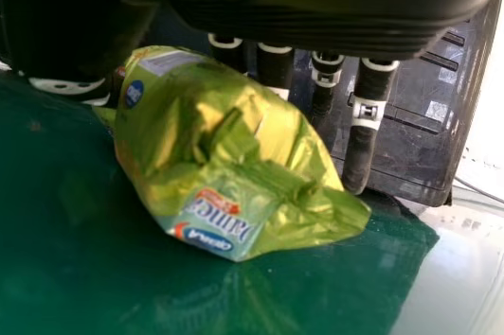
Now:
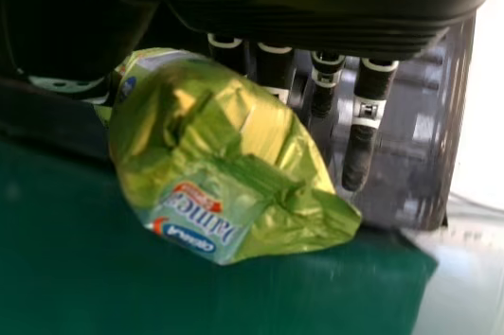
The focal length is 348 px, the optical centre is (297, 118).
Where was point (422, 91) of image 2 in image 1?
[441, 69]
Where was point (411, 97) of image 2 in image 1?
[430, 74]
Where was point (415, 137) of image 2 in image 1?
[429, 114]
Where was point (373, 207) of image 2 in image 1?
[381, 177]
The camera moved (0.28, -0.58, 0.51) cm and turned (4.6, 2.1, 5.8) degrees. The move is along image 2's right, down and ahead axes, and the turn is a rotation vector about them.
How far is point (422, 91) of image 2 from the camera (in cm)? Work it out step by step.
Match in image 1: (441, 69)
Lens distortion: too large to triangulate
Estimated depth: about 21.3 cm
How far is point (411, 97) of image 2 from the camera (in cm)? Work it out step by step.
Match in image 1: (430, 74)
Lens distortion: too large to triangulate
Estimated depth: about 21.3 cm
